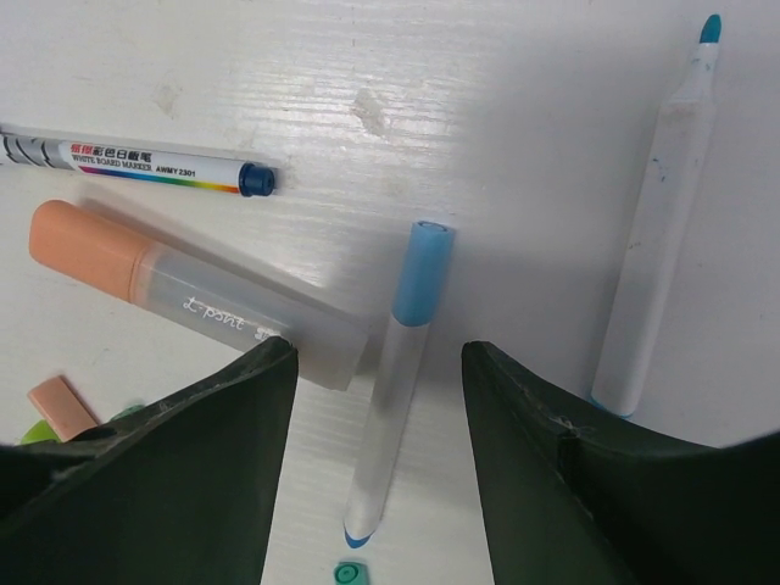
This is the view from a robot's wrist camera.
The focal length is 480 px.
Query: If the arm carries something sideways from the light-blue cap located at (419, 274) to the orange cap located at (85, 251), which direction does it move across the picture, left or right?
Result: Left.
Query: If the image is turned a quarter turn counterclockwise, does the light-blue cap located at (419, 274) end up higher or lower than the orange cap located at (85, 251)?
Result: Higher.
